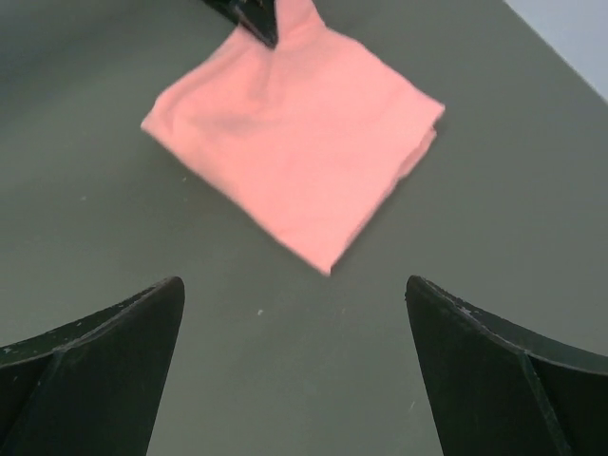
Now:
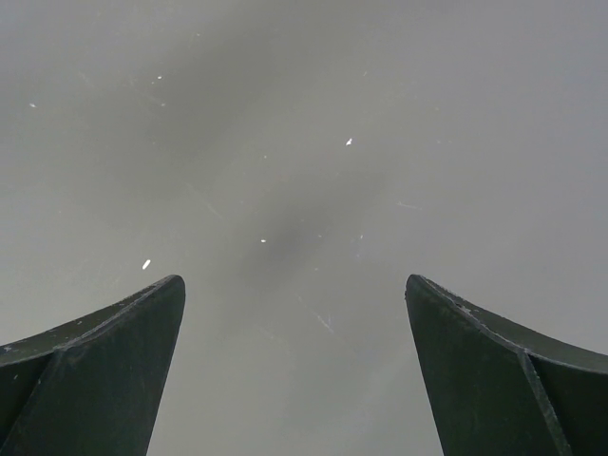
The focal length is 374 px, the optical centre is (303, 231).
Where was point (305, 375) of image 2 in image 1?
[295, 432]
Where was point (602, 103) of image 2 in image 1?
[537, 200]
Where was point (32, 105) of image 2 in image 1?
[86, 196]
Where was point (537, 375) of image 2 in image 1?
on the gripper
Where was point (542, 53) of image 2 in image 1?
[485, 163]
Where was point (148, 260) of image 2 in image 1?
hidden
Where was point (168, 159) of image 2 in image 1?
[188, 239]
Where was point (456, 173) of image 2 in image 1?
[422, 254]
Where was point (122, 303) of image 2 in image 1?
on the gripper
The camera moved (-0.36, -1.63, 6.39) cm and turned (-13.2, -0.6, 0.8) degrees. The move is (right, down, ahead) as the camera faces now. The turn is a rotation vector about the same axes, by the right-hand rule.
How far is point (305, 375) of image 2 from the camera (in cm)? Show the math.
In image 1: (295, 432)
Lens distortion: small
With the camera's turn undone = (295, 432) rotated by (13.2, 0.6, -0.8) degrees = (301, 332)
Shift in y = 332 - 375 = -43 px
Pixels from centre = 332 - 231 = 101 px
Depth = (focal length × move down - pixels from centre × move ahead) / shift = (374 × (-1.63) - 101 × 6.39) / (-43) = (-609.62 - 645.39) / (-43) = -1255.01 / (-43) = 29.2 cm
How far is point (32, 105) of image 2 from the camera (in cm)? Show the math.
In image 1: (86, 196)
Lens distortion: small
With the camera's turn undone = (86, 196) rotated by (13.2, 0.6, -0.8) degrees = (80, 109)
Shift in x = 80 - 32 = 48 px
Pixels from centre = 80 - 303 = -223 px
Depth = (focal length × move right - pixels from centre × move ahead) / shift = (374 × (-0.36) - (-223) × 6.39) / 48 = (-134.64 - (-1424.97)) / 48 = 1290.33 / 48 = 26.9 cm
